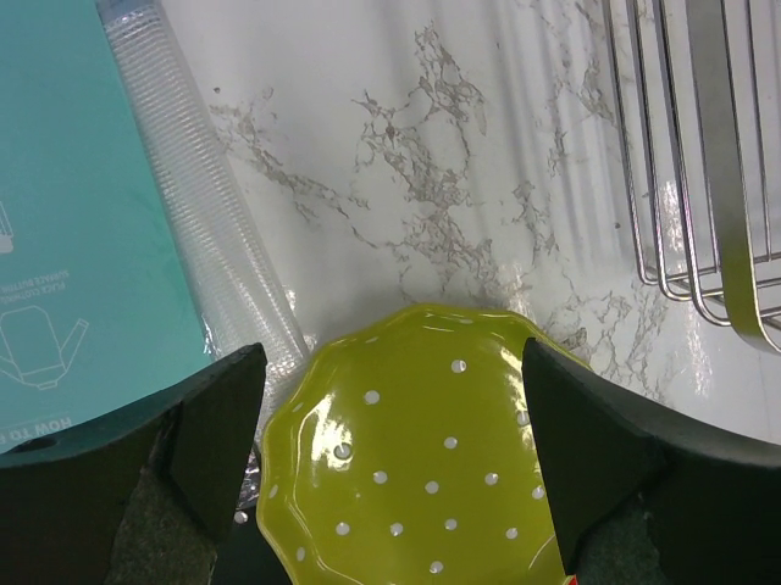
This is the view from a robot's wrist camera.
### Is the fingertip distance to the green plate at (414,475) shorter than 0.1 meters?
nope

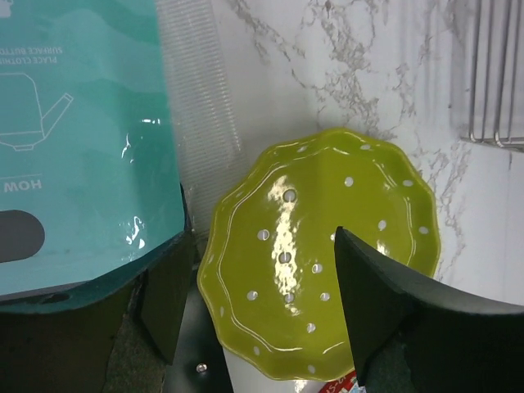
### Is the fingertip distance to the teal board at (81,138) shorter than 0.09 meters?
nope

